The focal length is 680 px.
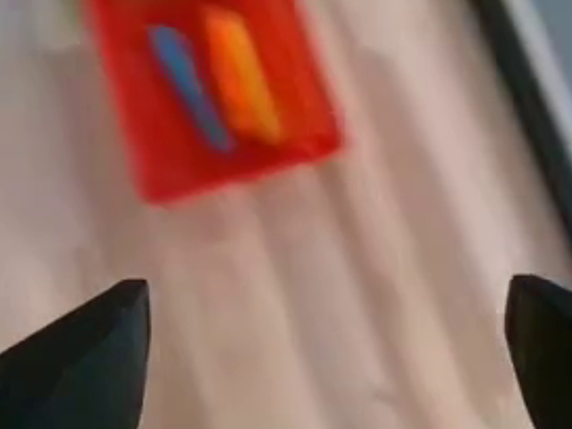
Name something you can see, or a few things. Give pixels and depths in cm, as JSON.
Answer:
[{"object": "orange marker", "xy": [240, 74], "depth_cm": 40.5}]

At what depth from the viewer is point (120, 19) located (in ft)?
1.34

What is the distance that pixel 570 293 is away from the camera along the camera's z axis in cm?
9.8

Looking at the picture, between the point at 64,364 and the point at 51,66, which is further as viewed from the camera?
the point at 51,66

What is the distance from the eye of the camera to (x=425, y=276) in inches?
16.26

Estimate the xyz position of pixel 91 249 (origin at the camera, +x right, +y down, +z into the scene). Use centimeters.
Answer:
(-11.0, 1.9, 38.2)

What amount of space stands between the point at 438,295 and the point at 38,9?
29.7 centimetres

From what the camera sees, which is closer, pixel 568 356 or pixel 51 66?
pixel 568 356

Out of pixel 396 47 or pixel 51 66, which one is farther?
pixel 396 47

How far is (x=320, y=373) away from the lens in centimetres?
39.1

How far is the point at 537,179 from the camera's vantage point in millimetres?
438

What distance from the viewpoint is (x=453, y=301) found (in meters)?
0.41

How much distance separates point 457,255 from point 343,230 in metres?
0.07

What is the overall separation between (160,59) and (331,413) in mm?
228

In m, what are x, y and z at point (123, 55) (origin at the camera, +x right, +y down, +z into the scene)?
(-0.098, -0.096, 0.405)

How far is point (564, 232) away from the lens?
434 millimetres

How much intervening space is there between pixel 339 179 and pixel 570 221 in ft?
0.48

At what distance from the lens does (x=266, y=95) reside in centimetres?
40.6
